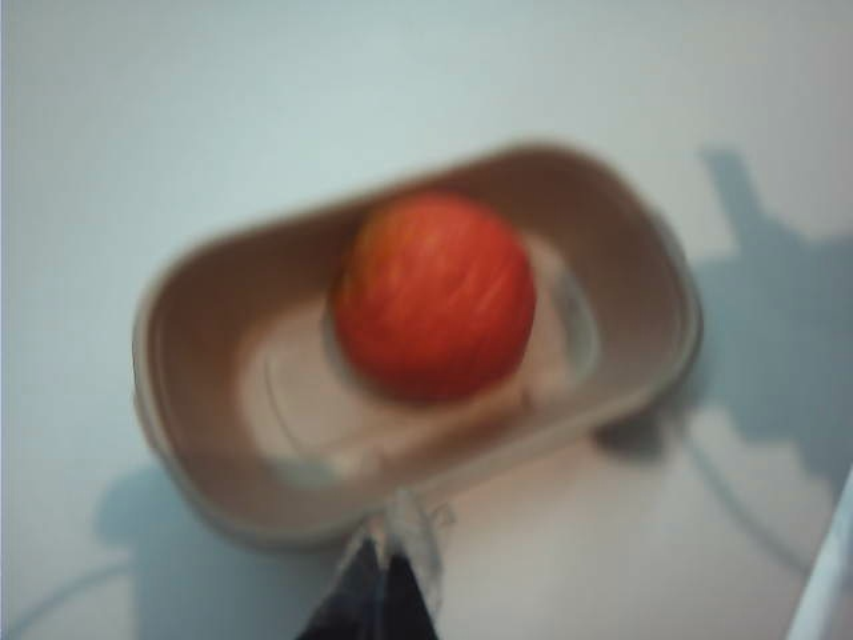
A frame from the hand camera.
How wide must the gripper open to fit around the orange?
6.6 cm.

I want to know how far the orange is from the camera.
18.3 cm.

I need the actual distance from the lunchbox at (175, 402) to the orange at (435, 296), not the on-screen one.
9.2 cm.

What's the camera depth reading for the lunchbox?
19.7 cm.

